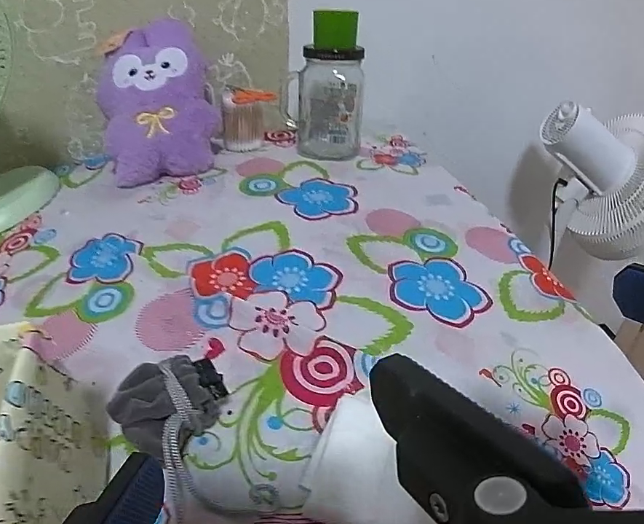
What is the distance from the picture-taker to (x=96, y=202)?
0.469 m

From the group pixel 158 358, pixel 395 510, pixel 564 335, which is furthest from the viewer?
pixel 564 335

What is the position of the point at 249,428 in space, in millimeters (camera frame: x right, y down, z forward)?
(-41, 93, 237)

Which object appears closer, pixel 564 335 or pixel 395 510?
pixel 395 510

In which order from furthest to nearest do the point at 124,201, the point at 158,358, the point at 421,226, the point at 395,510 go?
the point at 124,201
the point at 421,226
the point at 158,358
the point at 395,510

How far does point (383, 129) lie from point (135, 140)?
14.61 inches

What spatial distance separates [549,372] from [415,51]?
553mm

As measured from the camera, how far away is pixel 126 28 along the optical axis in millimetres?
513

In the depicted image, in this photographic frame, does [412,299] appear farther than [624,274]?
Yes

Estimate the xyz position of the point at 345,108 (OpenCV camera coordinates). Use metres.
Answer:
(0.028, -0.187, 0.520)

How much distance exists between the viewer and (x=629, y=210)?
0.600 m

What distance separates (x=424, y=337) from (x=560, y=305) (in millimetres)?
136

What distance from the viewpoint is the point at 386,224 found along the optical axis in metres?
0.425

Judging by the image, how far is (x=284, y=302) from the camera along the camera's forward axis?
328 millimetres

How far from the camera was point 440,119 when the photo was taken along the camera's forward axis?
0.725 meters

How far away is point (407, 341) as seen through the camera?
0.977 ft

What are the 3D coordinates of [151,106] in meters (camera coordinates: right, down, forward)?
(-0.194, -0.187, 0.472)

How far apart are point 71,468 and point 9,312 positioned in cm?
23.0

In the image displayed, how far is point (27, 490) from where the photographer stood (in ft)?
0.378

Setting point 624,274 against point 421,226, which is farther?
point 421,226

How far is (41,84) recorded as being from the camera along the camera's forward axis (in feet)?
1.676

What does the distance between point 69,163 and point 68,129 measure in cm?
5.2

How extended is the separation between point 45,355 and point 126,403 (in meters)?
0.065
